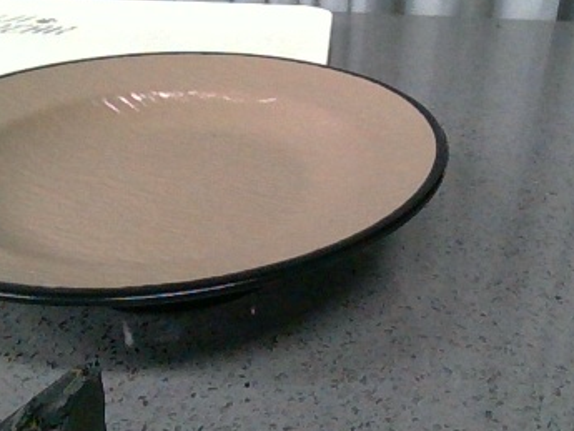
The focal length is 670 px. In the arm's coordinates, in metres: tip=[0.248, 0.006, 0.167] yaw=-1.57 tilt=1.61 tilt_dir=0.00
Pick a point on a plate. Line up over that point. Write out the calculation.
Plate: pixel (137, 162)
Spot straight below the gripper: below the picture
Error right in the picture ≈ -0.086 m
Error up in the picture ≈ 0.206 m
Picture right, in the arm's axes = (cos(yaw), sin(yaw)) = (cos(-1.57), sin(-1.57)) = (0.001, -1.000)
Picture up, in the arm's axes = (-sin(yaw), cos(yaw)) = (1.000, 0.001)
Move = error right · picture right + error up · picture up = -0.086 · (0.001, -1.000) + 0.206 · (1.000, 0.001) = (0.206, 0.086) m
Goal = tip + move = (0.248, 0.006) + (0.206, 0.086) = (0.454, 0.092) m
Length of the move = √(0.206² + 0.086²) = 0.223 m
Already lined up (within 0.02 m)? 0.223 ≥ 0.02, so no
